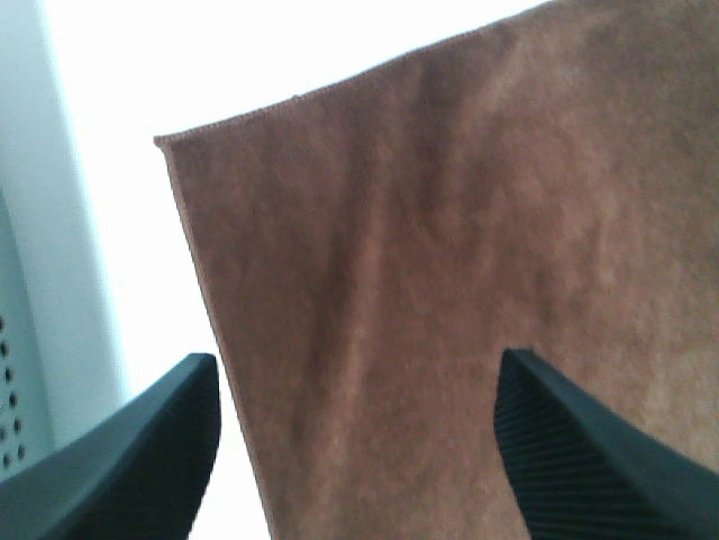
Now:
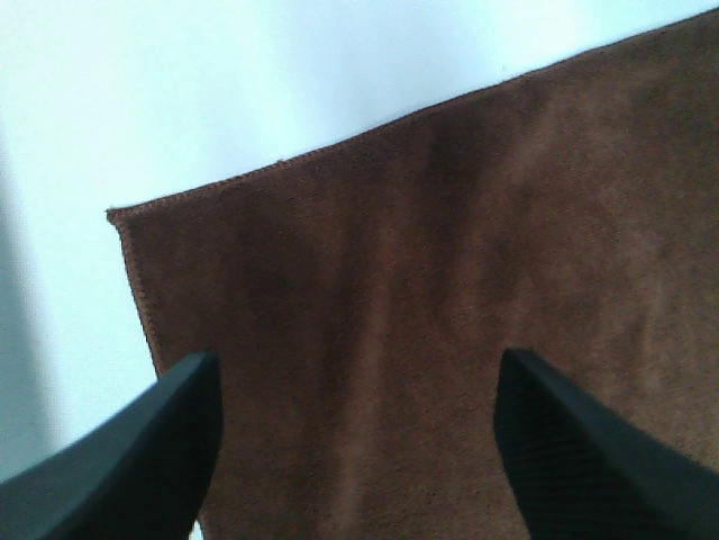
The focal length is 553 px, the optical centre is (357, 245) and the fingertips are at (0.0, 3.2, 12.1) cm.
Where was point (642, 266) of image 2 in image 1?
[597, 179]
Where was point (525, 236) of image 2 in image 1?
[499, 156]
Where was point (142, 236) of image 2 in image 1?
[182, 157]
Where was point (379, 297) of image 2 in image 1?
[377, 206]
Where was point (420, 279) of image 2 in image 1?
[412, 191]
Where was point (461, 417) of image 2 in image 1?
[447, 305]
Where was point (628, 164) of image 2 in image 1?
[585, 94]
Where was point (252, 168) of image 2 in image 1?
[272, 103]
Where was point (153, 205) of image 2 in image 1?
[191, 132]
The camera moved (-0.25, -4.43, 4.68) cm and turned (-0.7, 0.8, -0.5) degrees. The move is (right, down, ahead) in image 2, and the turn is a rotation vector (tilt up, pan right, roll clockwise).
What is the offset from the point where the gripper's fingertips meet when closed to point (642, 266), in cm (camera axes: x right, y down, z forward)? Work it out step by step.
Same point in image 1: (597, 179)
Lens distortion: small
Without the rotation = (597, 179) rotated by (0.7, -0.8, 0.5) degrees = (589, 175)
Shift in y = 175 − 266 = -91 px
Pixels from centre = 175 − 245 = -70 px
Depth = (focal length × move down − pixels from centre × move ahead) ÷ shift = (553 × (-4.43) − (-70) × 4.68) ÷ (-91) = (-2449.79 − (-327.6)) ÷ (-91) = -2122.19 ÷ (-91) = 23.3 cm
Right of the camera = (x − centre x) × depth ÷ focal length = (642 − 357) × 23.3 ÷ 553 = 12.0 cm
Down from the camera = (y − centre y) × depth ÷ focal length = (266 − 245) × 23.3 ÷ 553 = 0.9 cm
Offset = (right, down, depth) − fingertips = (12.0, 0.9, 23.3) − (0.0, 3.2, 12.1) = (12.0, -2.3, 11.2) cm
Between the fingers? no
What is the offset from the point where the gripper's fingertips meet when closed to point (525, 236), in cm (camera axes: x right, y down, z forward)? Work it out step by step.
Same point in image 1: (499, 156)
Lens distortion: small
Without the rotation = (499, 156) rotated by (0.7, -0.8, 0.5) degrees = (492, 151)
Shift in y = 151 − 236 = -85 px
Pixels from centre = 151 − 245 = -94 px
Depth = (focal length × move down − pixels from centre × move ahead) ÷ shift = (553 × (-4.43) − (-94) × 4.68) ÷ (-85) = (-2449.79 − (-439.92)) ÷ (-85) = -2009.87 ÷ (-85) = 23.6 cm
Right of the camera = (x − centre x) × depth ÷ focal length = (525 − 357) × 23.6 ÷ 553 = 7.2 cm
Down from the camera = (y − centre y) × depth ÷ focal length = (236 − 245) × 23.6 ÷ 553 = -0.4 cm
Offset = (right, down, depth) − fingertips = (7.2, -0.4, 23.6) − (0.0, 3.2, 12.1) = (7.2, -3.6, 11.5) cm
Between the fingers? no
